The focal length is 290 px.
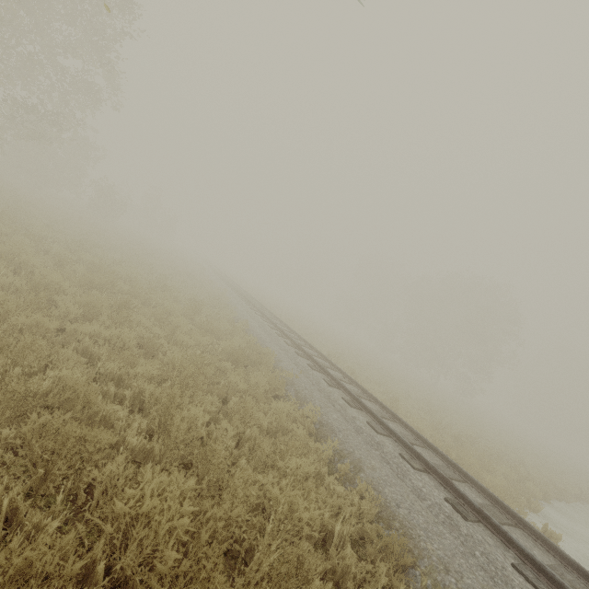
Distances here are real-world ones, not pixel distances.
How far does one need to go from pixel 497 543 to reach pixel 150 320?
882cm

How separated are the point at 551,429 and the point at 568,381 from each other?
11308 millimetres

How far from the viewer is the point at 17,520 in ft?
7.91

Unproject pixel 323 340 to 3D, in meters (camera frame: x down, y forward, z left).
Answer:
(3.94, 24.97, -2.46)

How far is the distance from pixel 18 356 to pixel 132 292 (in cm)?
560

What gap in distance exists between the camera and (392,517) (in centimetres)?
466

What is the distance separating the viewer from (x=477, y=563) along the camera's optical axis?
4.40 m

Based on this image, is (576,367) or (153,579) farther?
(576,367)

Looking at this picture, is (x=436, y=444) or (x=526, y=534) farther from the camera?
(x=436, y=444)

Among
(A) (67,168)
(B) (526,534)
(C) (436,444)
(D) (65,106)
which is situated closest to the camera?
(B) (526,534)

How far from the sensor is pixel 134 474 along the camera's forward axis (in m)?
3.35

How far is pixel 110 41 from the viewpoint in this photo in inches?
643

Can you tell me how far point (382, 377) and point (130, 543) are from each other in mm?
18822

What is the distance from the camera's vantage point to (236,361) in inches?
324

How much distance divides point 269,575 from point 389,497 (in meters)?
2.86

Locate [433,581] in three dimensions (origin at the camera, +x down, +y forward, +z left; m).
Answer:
(3.73, 3.83, -1.81)

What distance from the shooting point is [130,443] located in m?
3.70

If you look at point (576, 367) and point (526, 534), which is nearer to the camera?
point (526, 534)

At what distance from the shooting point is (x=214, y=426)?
491 centimetres

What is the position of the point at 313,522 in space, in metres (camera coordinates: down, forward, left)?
(2.98, 3.85, -0.25)

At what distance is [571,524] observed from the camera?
11.6 m

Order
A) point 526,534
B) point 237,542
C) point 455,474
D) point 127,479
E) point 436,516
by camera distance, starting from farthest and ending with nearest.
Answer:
point 455,474 → point 526,534 → point 436,516 → point 237,542 → point 127,479
